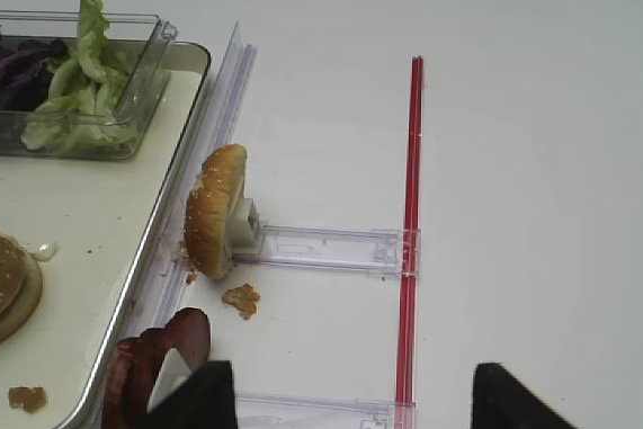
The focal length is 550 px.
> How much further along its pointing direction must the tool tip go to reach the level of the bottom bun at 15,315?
22.2cm
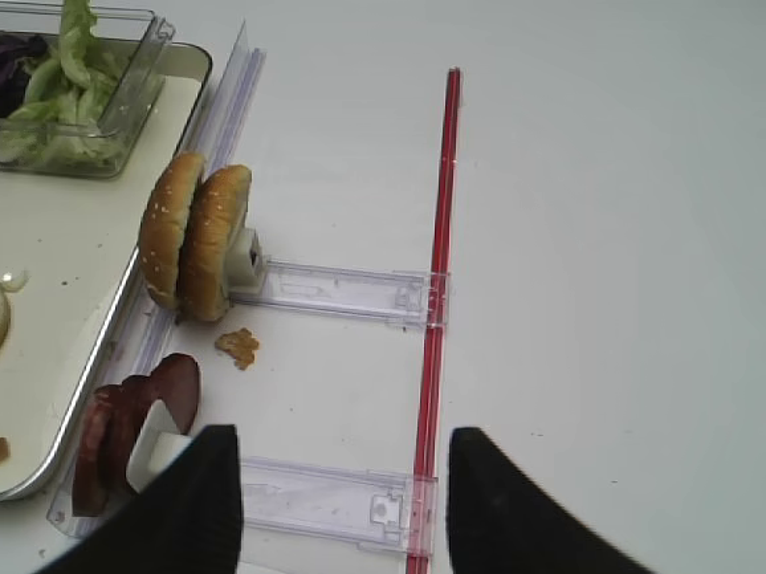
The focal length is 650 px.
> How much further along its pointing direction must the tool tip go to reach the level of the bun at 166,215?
21.4cm
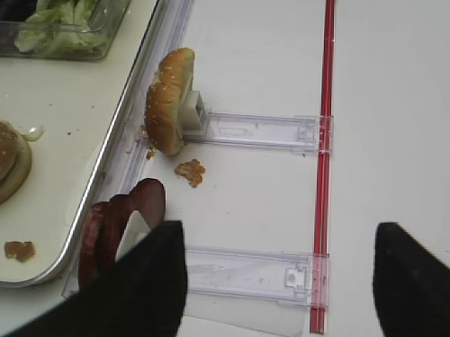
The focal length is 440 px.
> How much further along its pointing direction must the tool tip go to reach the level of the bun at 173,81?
22.9cm
